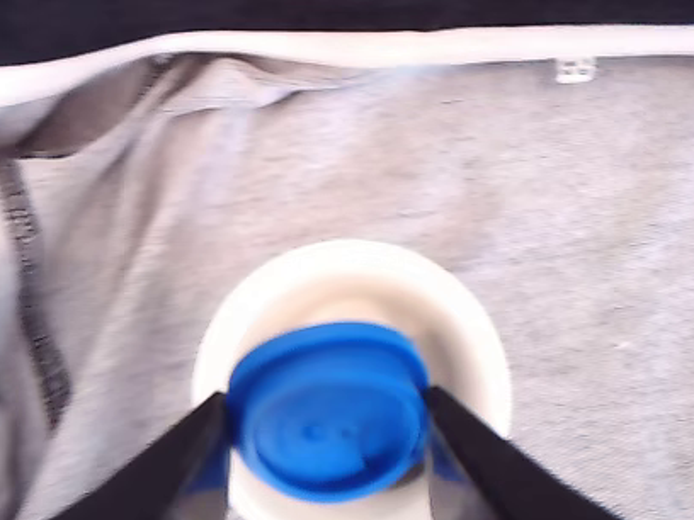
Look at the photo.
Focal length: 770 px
- the capsule at [327, 412]–the point at [288, 463] distance: 0.5 inches
- distance camera to the capsule at [327, 412]: 4.6 inches
- distance from the point at [630, 131] to the point at [271, 439]: 8.3 inches
- the point at [4, 113] depth (from camera): 9.8 inches
